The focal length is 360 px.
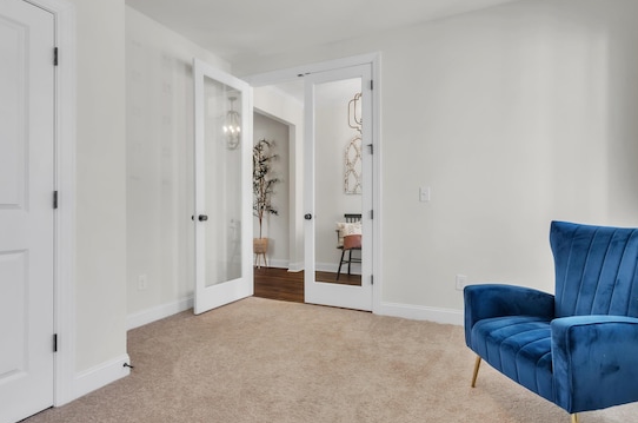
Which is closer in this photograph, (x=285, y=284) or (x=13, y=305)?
(x=13, y=305)

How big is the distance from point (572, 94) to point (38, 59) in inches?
131

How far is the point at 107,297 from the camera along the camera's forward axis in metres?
2.08

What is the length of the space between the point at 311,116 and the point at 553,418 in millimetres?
3035

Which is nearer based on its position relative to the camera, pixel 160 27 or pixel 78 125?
pixel 78 125

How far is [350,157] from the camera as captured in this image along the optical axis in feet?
12.0

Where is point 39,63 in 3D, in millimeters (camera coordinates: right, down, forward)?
(-1338, -711, 1803)

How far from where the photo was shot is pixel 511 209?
2.84m

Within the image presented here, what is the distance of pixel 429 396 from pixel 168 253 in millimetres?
2539

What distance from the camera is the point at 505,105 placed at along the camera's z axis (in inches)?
113

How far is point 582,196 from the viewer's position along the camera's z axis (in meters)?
2.62

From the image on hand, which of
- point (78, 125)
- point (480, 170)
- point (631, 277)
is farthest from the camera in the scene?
point (480, 170)

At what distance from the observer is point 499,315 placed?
6.26ft

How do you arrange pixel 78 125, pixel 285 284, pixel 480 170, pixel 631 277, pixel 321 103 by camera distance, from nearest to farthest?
pixel 631 277 < pixel 78 125 < pixel 480 170 < pixel 321 103 < pixel 285 284

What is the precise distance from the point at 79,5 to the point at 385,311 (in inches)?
119

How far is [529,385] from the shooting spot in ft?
4.85

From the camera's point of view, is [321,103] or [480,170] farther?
[321,103]

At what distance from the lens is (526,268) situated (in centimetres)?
278

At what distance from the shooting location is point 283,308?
3.57m

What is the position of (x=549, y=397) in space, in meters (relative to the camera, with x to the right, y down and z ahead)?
(0.90, 0.73, 1.39)

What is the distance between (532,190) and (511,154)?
32cm

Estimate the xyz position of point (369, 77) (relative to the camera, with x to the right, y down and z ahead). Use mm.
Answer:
(470, -1249, 3382)

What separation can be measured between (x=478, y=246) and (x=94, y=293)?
2.71 metres
